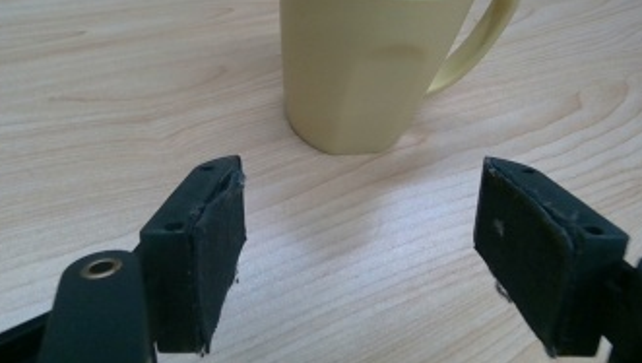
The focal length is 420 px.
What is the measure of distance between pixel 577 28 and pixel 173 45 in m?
0.33

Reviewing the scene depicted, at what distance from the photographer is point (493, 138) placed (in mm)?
256

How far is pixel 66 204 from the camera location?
19.2cm

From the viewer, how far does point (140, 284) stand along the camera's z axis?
0.206 ft

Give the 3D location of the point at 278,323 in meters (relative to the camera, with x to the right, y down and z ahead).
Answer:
(-0.018, 0.058, 0.175)

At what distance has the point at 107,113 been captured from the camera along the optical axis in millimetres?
226

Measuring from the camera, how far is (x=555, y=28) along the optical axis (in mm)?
345

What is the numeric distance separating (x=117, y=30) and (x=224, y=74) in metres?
0.08

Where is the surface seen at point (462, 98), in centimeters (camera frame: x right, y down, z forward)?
(9.3, -5.5, 27.5)

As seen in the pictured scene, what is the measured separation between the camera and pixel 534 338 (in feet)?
0.61

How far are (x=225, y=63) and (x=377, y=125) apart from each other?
0.369 ft

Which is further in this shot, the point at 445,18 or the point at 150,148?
the point at 150,148

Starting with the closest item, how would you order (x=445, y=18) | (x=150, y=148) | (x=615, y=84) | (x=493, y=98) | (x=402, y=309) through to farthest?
(x=445, y=18) < (x=402, y=309) < (x=150, y=148) < (x=493, y=98) < (x=615, y=84)

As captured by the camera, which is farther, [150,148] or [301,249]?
[150,148]

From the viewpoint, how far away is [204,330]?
76 millimetres

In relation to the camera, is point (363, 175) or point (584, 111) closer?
point (363, 175)

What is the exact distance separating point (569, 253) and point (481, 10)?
0.33 meters

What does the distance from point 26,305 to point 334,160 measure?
15.1 cm

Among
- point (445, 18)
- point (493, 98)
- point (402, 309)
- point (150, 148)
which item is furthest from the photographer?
point (493, 98)

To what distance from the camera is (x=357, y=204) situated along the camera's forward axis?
0.704 feet

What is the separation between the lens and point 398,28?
0.515 feet

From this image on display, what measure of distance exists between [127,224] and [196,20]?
0.16 m

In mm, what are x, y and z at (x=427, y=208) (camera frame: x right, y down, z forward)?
(55, 14, 219)
